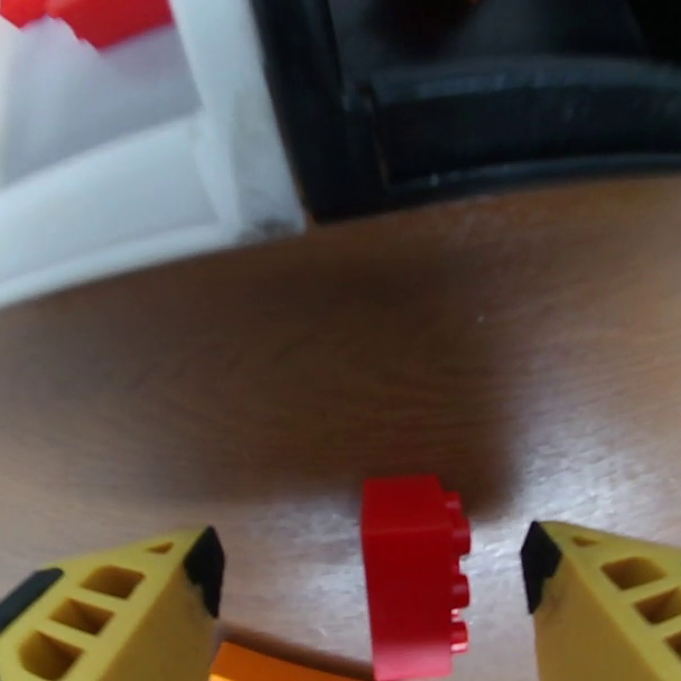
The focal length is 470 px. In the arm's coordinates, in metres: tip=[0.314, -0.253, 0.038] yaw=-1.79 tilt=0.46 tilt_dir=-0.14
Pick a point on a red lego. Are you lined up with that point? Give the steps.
Red lego: pixel (416, 578)
Going straight down, the gripper lands at: (372, 555)
Error right in the image ≈ 0.009 m
Error up in the image ≈ -0.005 m
Image right, in the arm's axes = (cos(yaw), sin(yaw)) = (cos(-1.79), sin(-1.79)) = (-0.217, -0.976)
Image up, in the arm's axes = (-sin(yaw), cos(yaw)) = (0.976, -0.217)
Move = error right * image right + error up * image up = 0.009 * (-0.217, -0.976) + (-0.005) * (0.976, -0.217) = (-0.007, -0.008) m
Goal = tip + move = (0.314, -0.253) + (-0.007, -0.008) = (0.307, -0.261) m
Length of the move = sqrt((-0.007)^2 + (-0.008)^2) = 0.011 m
Lined up (within 0.02 m)? 0.011 < 0.02, so yes
